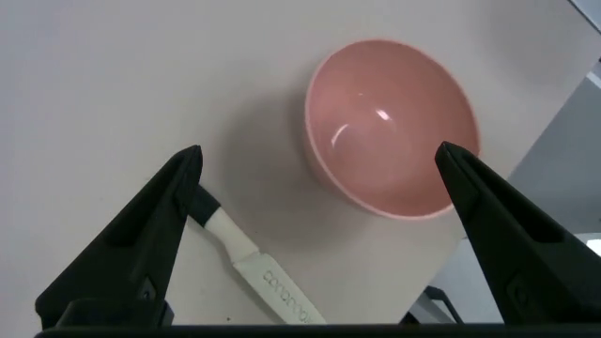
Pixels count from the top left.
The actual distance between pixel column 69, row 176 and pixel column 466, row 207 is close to 0.284 meters.
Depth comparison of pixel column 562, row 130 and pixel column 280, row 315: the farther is pixel column 562, row 130.
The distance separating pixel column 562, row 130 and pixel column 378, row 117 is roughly 0.443 meters.
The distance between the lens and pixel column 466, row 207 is 0.106 meters.
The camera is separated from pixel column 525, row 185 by 0.669 meters.
